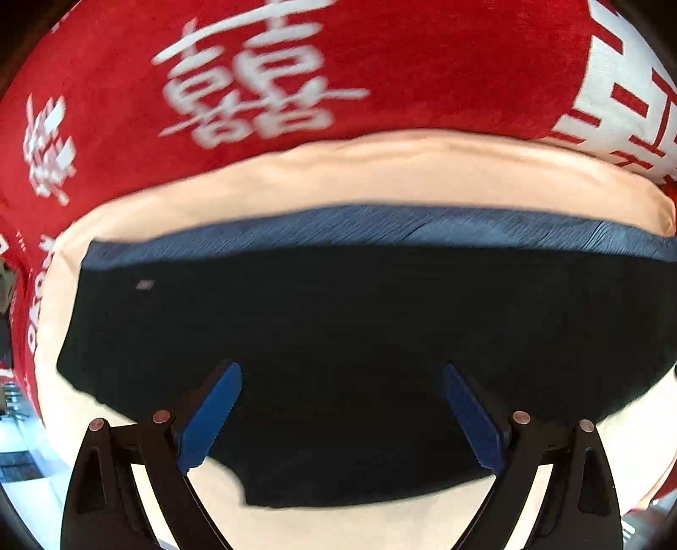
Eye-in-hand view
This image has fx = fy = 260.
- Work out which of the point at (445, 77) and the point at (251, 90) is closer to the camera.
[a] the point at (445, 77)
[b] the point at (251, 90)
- a
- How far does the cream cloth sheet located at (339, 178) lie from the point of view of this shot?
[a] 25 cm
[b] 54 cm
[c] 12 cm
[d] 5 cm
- a
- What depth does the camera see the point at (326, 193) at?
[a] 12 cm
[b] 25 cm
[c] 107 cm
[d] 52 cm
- b
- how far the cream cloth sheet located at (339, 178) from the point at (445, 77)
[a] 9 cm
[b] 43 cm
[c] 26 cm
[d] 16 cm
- d
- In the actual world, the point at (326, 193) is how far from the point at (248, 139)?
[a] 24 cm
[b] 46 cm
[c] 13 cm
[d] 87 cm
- c
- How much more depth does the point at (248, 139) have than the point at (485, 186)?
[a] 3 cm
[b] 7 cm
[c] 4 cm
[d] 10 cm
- c
